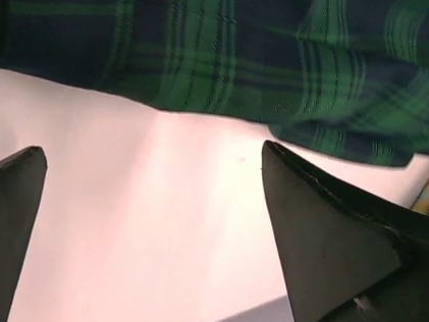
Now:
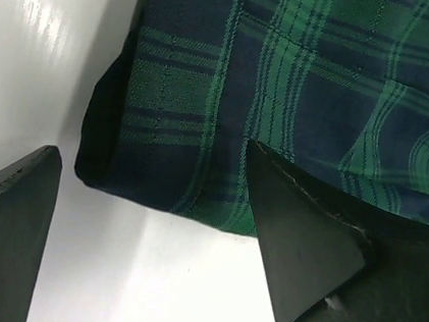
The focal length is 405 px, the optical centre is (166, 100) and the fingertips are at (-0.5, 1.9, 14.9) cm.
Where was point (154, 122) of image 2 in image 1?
out of view
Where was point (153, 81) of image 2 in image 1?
out of view
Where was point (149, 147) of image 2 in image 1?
[50, 20]
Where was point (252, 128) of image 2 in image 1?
out of view
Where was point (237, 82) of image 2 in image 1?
out of view
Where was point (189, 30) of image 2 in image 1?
out of view
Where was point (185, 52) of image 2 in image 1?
out of view
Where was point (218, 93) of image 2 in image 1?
out of view
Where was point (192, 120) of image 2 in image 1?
out of view
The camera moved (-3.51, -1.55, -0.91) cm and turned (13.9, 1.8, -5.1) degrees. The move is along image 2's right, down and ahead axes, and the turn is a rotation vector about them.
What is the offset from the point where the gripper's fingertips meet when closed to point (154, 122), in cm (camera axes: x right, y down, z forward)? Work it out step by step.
In image 1: out of view, so can't triangulate
Depth by eye ≈ 15.2 cm
Right of the camera = (x - centre x) × depth / focal length = (154 - 166) × 15.2 / 405 = -0.5 cm
Down from the camera = (y - centre y) × depth / focal length = (122 - 100) × 15.2 / 405 = 0.8 cm
Offset = (right, down, depth) - fingertips = (-0.5, 0.8, 15.2) - (-0.5, 1.9, 14.9) = (0.0, -1.1, 0.3) cm
Is that point where the fingertips would close? maybe
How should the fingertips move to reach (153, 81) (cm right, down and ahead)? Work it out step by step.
In image 1: out of view, so can't triangulate
Depth by eye ≈ 15.0 cm
Right of the camera = (x - centre x) × depth / focal length = (153 - 166) × 15.0 / 405 = -0.5 cm
Down from the camera = (y - centre y) × depth / focal length = (81 - 100) × 15.0 / 405 = -0.7 cm
Offset = (right, down, depth) - fingertips = (-0.5, -0.7, 15.0) - (-0.5, 1.9, 14.9) = (0.0, -2.6, 0.1) cm
Is that point where the fingertips would close? no
